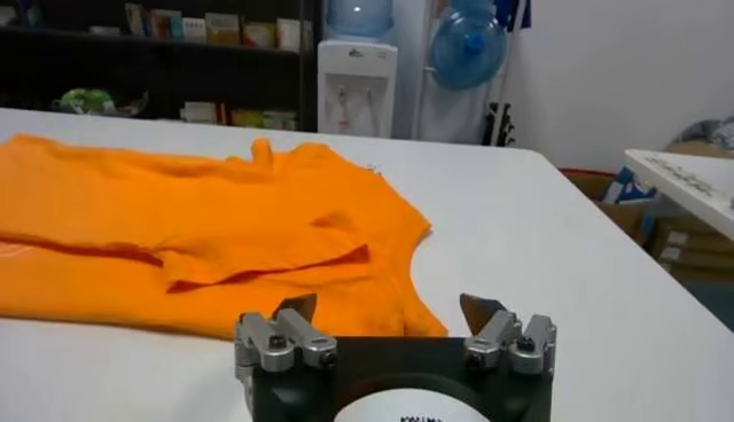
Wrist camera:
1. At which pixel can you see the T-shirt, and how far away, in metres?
<184, 231>, 0.349 meters
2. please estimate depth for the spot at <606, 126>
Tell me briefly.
It's roughly 1.843 meters from the lens.
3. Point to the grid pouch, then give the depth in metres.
I can't spot any grid pouch.
